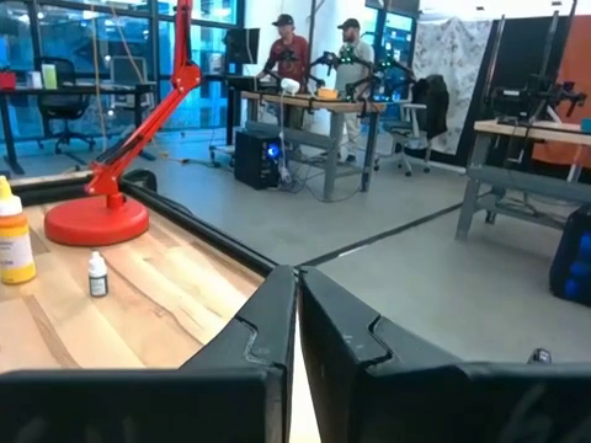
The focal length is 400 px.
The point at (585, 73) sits 3.0 metres from the camera.
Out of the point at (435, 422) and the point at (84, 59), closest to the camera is the point at (435, 422).
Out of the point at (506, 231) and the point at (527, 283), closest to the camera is the point at (527, 283).
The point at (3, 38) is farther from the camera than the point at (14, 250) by 2.8 metres.
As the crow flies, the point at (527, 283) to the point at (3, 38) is 4.3 metres.
